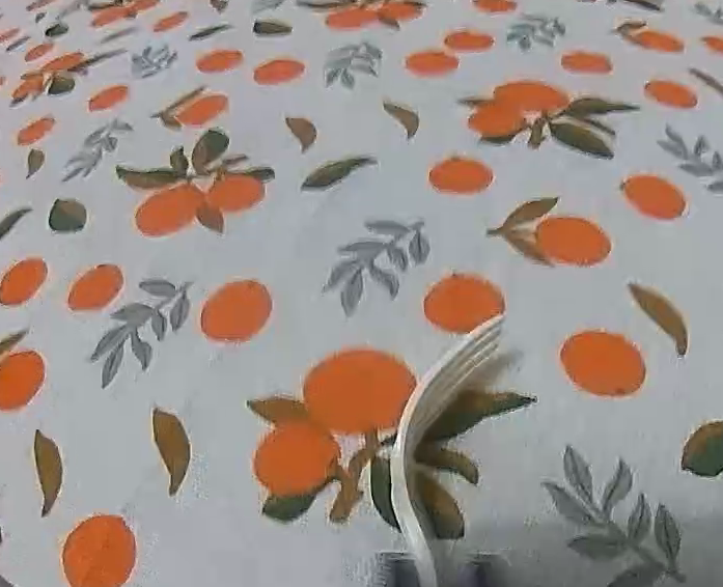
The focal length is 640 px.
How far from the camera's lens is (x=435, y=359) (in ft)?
0.511

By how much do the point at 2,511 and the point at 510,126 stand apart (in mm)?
199

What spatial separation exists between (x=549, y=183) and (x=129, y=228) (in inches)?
5.38

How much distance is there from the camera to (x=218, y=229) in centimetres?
19.7

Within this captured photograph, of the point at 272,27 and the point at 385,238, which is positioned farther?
the point at 272,27

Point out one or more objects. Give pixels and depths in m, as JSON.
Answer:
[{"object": "white plastic fork", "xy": [420, 417], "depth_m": 0.144}]

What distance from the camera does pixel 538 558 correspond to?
120 millimetres

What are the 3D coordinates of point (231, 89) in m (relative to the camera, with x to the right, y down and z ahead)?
(-0.054, -0.086, 0.253)

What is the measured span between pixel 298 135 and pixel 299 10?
113 millimetres

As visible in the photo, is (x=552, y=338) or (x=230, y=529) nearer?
(x=230, y=529)

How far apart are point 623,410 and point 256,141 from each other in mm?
155

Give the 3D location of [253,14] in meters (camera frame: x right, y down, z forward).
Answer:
(-0.058, -0.146, 0.305)

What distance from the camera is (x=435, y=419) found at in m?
0.145

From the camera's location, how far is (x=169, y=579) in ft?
0.421

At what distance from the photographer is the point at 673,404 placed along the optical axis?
139 mm

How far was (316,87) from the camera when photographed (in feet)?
0.802

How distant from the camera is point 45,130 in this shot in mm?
265

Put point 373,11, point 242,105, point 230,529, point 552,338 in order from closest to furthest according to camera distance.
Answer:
point 230,529
point 552,338
point 242,105
point 373,11
